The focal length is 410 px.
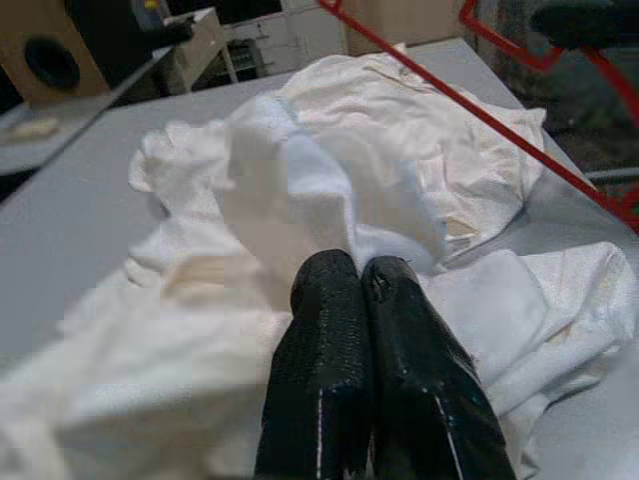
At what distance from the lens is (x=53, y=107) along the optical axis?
2.954ft

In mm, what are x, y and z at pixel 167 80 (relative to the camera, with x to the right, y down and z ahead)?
(-452, -485, 1171)

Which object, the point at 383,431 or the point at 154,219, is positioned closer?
the point at 383,431

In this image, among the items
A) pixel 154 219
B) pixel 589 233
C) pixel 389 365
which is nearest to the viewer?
pixel 389 365

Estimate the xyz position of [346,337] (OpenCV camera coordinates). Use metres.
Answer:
(0.004, 0.014, 0.064)

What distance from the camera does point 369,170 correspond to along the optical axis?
12.0cm

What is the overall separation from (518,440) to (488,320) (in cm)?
6.2

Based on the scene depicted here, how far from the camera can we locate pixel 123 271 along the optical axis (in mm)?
368

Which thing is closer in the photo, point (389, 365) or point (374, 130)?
point (389, 365)

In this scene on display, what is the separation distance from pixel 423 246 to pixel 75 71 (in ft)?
3.375

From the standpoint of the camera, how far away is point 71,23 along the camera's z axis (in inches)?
32.65

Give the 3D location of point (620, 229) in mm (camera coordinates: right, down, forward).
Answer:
(231, -13, 310)

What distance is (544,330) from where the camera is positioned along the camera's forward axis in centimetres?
22.1

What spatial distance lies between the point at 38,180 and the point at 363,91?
512 millimetres

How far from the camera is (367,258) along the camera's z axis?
9.2 centimetres

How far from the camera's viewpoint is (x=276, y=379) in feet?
0.204

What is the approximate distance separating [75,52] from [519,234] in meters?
0.965

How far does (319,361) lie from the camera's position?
0.199 feet

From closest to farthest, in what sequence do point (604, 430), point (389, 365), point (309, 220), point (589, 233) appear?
point (389, 365)
point (309, 220)
point (604, 430)
point (589, 233)

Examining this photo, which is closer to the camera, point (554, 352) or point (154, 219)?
point (554, 352)

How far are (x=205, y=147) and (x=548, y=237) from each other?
0.383m

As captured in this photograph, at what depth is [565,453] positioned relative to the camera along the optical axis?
0.203 metres

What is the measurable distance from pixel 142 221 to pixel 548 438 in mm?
422
